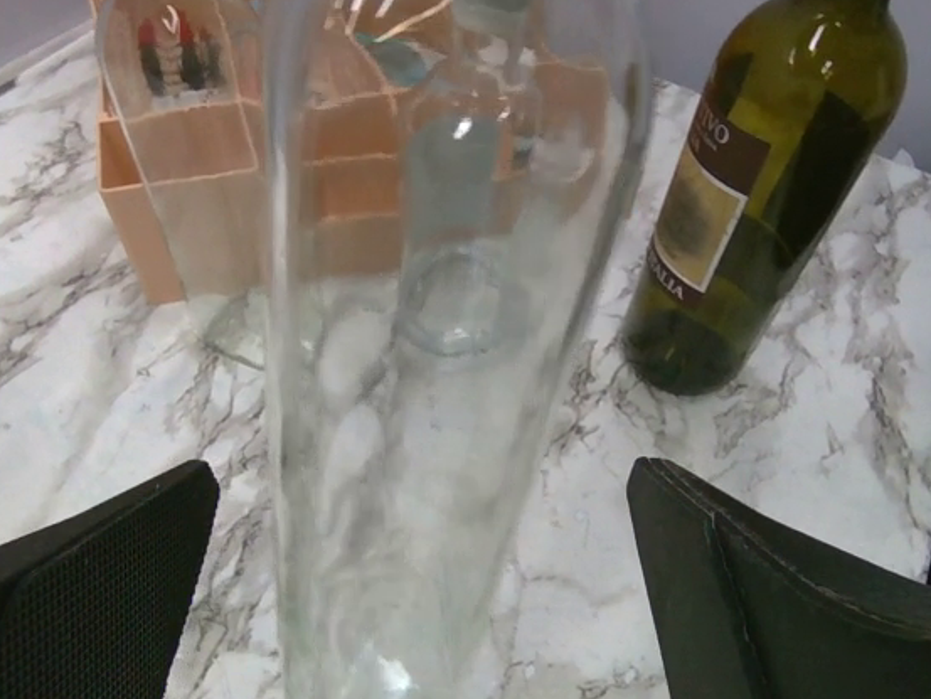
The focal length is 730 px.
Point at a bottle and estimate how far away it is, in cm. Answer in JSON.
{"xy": [803, 90], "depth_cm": 27.9}
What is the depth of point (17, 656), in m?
0.082
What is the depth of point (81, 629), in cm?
9.6
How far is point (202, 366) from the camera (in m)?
0.421
